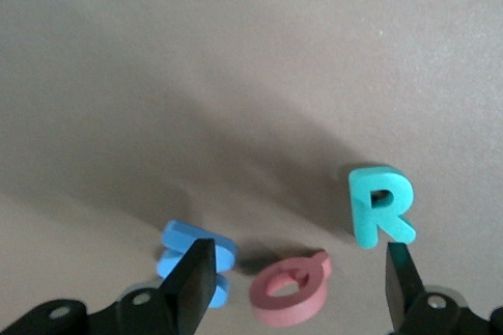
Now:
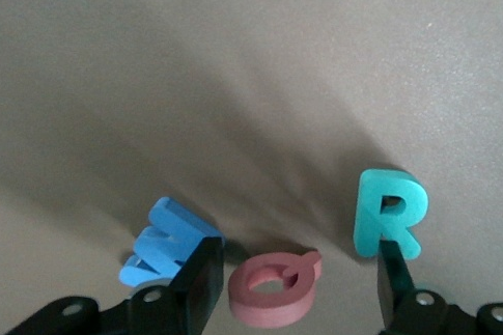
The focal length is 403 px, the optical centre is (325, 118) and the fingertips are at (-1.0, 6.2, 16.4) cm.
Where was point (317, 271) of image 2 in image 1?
[327, 268]
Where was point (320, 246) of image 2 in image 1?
[327, 245]
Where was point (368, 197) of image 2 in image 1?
[359, 195]
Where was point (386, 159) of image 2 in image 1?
[368, 157]
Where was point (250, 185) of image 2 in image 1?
[247, 193]
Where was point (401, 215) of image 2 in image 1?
[391, 205]
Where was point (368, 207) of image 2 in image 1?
[361, 204]
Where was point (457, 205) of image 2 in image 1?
[442, 187]
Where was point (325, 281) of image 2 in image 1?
[336, 277]
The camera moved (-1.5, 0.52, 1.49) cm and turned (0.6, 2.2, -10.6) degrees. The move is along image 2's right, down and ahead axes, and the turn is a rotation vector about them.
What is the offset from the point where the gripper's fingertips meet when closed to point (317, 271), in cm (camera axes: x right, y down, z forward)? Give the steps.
Same point in image 1: (327, 268)
Lens distortion: small
Corrected for the turn = (327, 268) rotated by (-0.6, -2.2, 10.6) degrees = (283, 269)
Disparity in x = 283 - 317 = -34 px
Pixels from centre = 283 - 325 = -42 px
Depth = (focal length · move right - pixels from centre · move ahead) / disparity = (403 · (-1.5) - (-42) · 1.49) / (-34) = (-604.5 - (-62.58)) / (-34) = -541.92 / (-34) = 15.9 cm
Right of the camera = (x - centre x) · depth / focal length = (317 - 325) · 15.9 / 403 = -0.3 cm
Down from the camera = (y - centre y) · depth / focal length = (271 - 118) · 15.9 / 403 = 6.0 cm
From the fingertips = (right, down, depth) - fingertips = (-0.3, 6.0, 15.9) - (-1.0, 6.2, 16.4) = (0.7, -0.2, -0.5) cm
Between the fingers? yes
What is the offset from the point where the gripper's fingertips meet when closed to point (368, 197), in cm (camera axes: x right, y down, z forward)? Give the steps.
Same point in image 1: (359, 195)
Lens distortion: small
Corrected for the turn = (359, 195) rotated by (-0.6, -2.2, 10.6) degrees = (328, 203)
Disparity in x = 328 - 368 = -40 px
Pixels from centre = 328 - 325 = 3 px
Depth = (focal length · move right - pixels from centre · move ahead) / disparity = (403 · (-1.5) - 3 · 1.49) / (-40) = (-604.5 - 4.47) / (-40) = -608.97 / (-40) = 15.2 cm
Right of the camera = (x - centre x) · depth / focal length = (368 - 325) · 15.2 / 403 = 1.6 cm
Down from the camera = (y - centre y) · depth / focal length = (197 - 118) · 15.2 / 403 = 3.0 cm
From the fingertips = (right, down, depth) - fingertips = (1.6, 3.0, 15.2) - (-1.0, 6.2, 16.4) = (2.6, -3.2, -1.2) cm
Between the fingers? no
